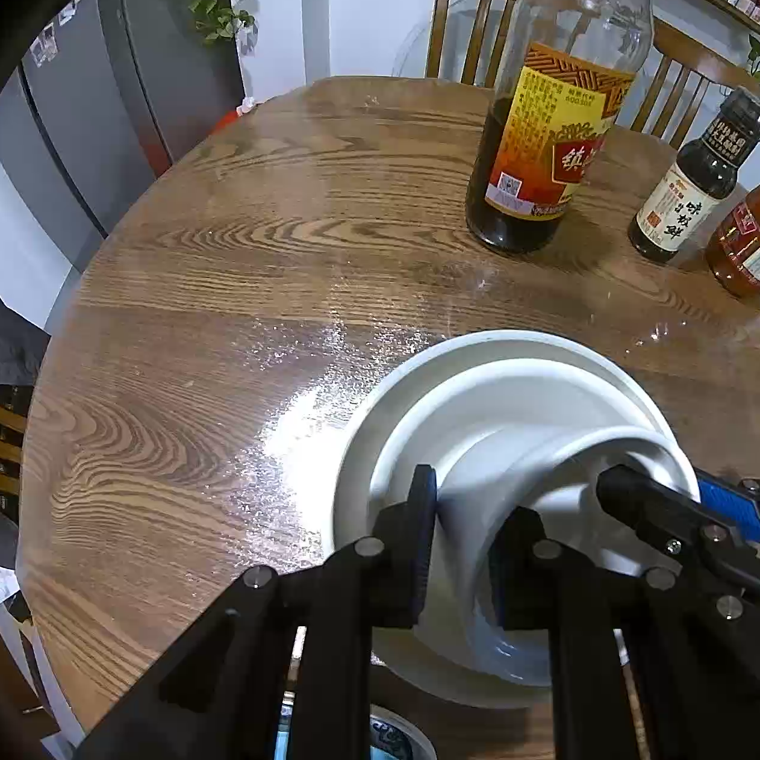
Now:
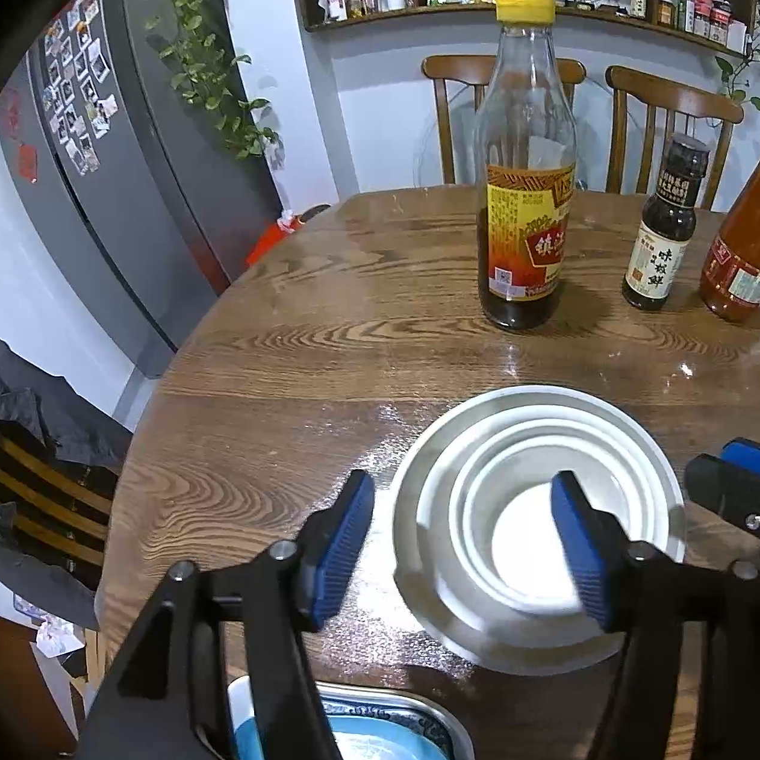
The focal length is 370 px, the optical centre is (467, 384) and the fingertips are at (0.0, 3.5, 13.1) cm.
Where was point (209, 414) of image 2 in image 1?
[122, 330]
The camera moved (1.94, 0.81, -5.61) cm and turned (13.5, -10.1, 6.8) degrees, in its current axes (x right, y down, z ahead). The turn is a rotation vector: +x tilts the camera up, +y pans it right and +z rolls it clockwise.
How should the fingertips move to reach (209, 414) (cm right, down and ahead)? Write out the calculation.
Same point in image 1: (122, 330)
Lens distortion: too large to triangulate
Depth ≈ 26.1 cm
Right of the camera ≈ -22.3 cm
Down from the camera ≈ 2.6 cm
Offset = (right, down, depth) - fingertips = (-22.3, 2.6, 26.1) - (0.0, 3.5, 13.1) = (-22.3, -0.9, 13.0) cm
Between the fingers? no
